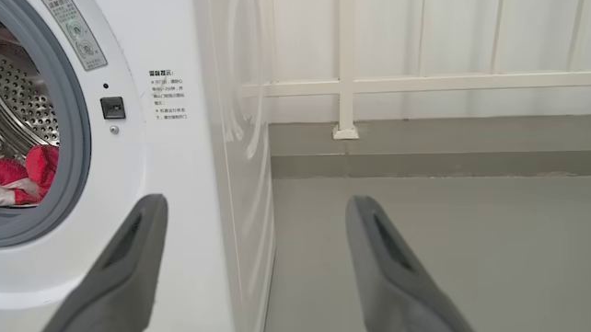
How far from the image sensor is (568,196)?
1.203m

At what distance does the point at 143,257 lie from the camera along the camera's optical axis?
3.38 inches

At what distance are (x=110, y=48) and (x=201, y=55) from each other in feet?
0.294

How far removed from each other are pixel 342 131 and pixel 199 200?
1.030 metres

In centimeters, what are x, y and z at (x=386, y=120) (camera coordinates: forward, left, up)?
(157.4, -29.8, 15.1)

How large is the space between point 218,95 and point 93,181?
0.166 metres

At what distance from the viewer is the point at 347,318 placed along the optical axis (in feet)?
2.709

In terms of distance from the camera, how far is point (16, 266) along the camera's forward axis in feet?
1.701

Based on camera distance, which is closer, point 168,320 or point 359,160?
point 168,320

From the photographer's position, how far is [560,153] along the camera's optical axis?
4.212 feet

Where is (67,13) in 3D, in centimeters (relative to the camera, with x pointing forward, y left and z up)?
(39.2, 20.9, 14.1)

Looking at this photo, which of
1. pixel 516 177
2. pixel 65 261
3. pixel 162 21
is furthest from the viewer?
pixel 516 177

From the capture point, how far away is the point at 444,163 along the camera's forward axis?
4.318ft

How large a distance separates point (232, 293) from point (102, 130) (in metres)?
0.232

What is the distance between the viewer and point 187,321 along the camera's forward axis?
1.698ft

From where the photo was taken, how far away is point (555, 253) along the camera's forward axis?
0.993 metres

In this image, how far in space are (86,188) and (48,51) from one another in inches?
5.92

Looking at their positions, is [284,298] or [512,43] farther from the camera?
[512,43]

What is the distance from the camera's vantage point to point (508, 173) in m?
1.310

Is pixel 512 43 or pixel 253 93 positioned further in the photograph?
pixel 512 43

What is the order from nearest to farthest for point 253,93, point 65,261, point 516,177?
point 65,261, point 253,93, point 516,177

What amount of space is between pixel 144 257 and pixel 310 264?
913mm

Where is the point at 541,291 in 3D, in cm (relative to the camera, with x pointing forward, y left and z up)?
(88.3, -45.2, -23.4)
